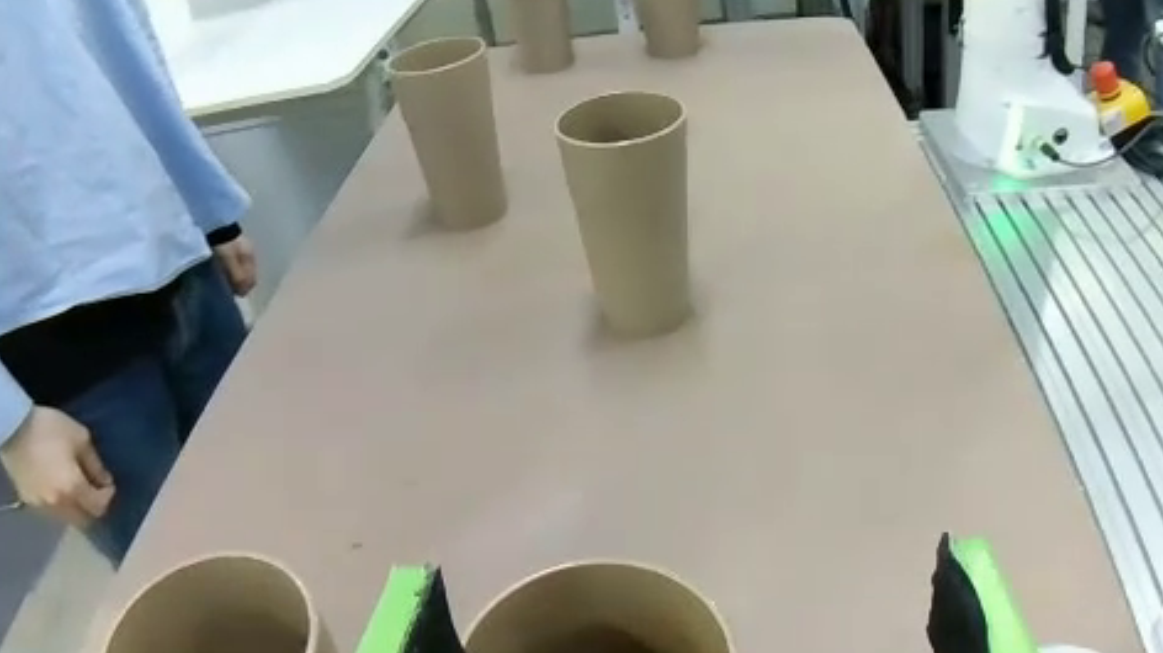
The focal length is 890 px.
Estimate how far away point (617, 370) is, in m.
0.614
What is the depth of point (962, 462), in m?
0.500
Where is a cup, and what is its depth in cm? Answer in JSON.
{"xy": [442, 89], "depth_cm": 72.2}
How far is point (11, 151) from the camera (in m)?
0.614
